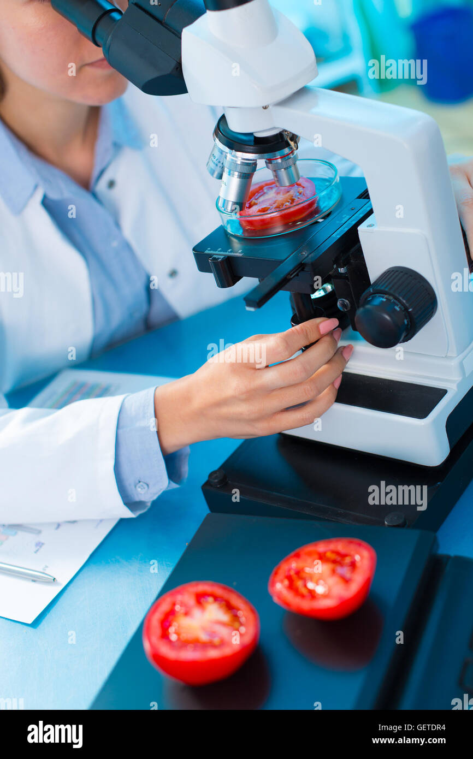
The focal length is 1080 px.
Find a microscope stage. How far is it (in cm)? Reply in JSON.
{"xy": [289, 243], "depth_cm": 79.7}
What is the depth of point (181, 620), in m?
0.70
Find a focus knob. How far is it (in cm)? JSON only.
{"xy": [395, 307], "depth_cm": 74.4}
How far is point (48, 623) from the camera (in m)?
0.81
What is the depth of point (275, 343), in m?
0.80
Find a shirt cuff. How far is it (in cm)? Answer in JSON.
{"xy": [143, 455], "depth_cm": 88.4}
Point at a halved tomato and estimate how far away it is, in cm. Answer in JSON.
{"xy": [200, 632], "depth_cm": 68.7}
